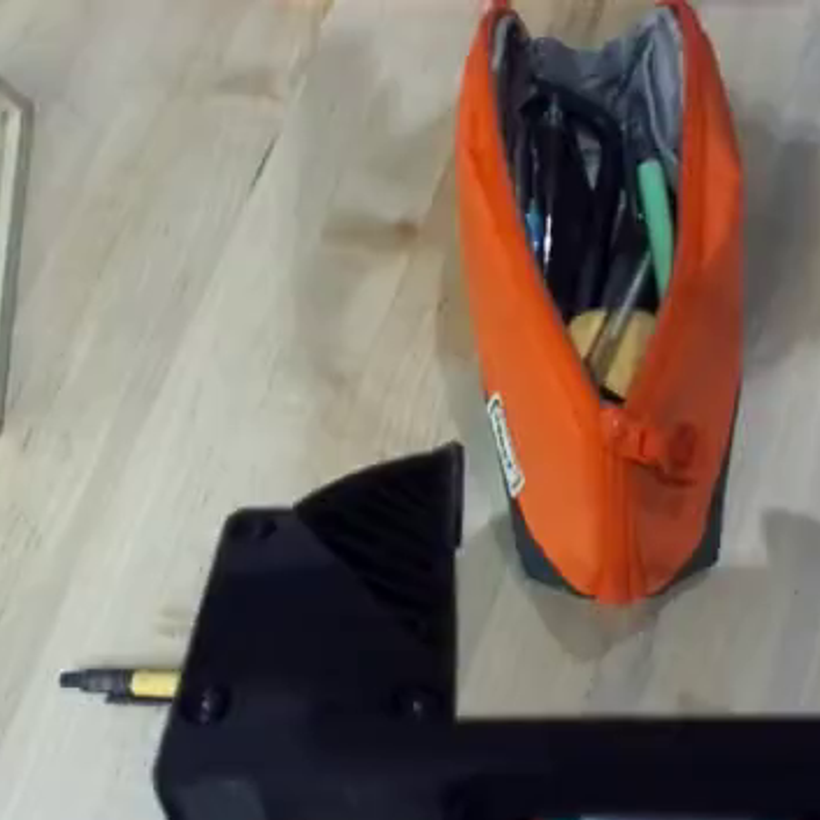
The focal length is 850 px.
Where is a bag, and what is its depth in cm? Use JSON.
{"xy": [612, 451], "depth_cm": 26.0}
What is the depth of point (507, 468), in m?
0.31
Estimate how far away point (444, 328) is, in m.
0.38
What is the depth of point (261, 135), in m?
0.43
